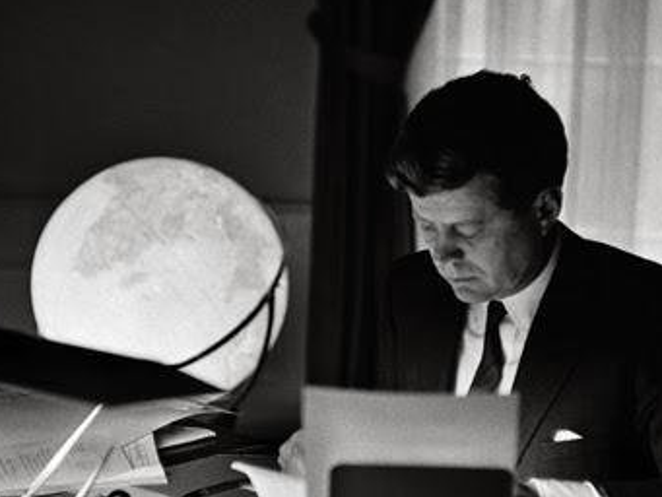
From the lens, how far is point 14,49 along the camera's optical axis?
3.99m

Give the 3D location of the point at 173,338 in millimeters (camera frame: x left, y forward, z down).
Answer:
(376, 3360, 216)

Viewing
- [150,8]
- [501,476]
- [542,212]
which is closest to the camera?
[501,476]

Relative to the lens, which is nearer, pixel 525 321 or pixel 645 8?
pixel 525 321

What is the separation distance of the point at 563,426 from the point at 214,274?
5.04 ft

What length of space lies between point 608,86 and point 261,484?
238 cm

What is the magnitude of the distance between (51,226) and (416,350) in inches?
55.4

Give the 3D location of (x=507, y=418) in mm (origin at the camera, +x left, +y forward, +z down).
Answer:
(-160, 1273, 154)

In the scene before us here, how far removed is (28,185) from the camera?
13.2ft

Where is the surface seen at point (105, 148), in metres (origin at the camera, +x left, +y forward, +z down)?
(0.65, 4.03, -0.29)

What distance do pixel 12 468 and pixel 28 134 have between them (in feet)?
7.28

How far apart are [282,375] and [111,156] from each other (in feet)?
2.64

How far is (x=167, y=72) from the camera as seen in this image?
13.2ft

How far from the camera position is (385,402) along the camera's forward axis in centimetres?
128

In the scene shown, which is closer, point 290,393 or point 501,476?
point 501,476

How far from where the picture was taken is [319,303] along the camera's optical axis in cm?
391

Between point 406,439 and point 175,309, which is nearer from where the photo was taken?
point 406,439

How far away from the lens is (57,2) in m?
3.98

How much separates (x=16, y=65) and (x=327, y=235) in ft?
3.33

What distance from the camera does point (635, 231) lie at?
373 centimetres

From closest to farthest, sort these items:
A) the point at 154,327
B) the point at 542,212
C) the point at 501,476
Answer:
the point at 501,476 < the point at 542,212 < the point at 154,327

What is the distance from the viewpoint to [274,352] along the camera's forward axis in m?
4.06

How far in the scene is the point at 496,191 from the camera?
2.00 m
